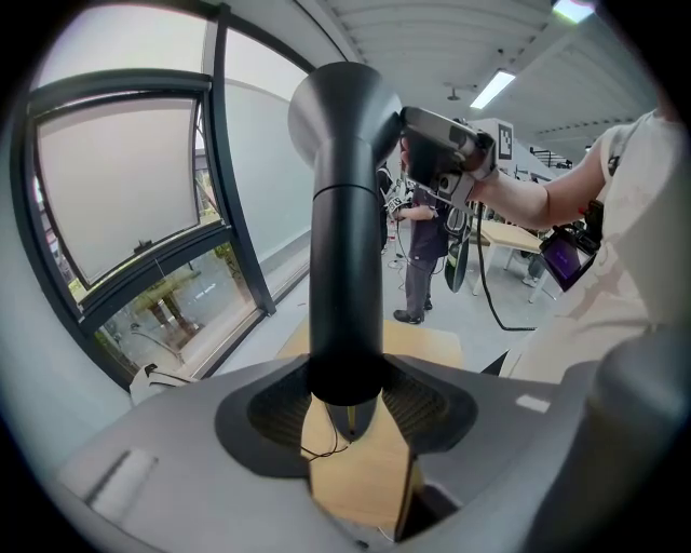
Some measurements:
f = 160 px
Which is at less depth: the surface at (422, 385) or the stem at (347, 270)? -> surface at (422, 385)
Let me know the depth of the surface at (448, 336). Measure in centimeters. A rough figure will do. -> 53
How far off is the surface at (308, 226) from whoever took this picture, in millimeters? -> 1669
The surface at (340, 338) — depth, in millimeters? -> 96
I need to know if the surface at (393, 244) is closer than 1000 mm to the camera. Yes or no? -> no
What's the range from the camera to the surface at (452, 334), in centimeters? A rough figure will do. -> 54
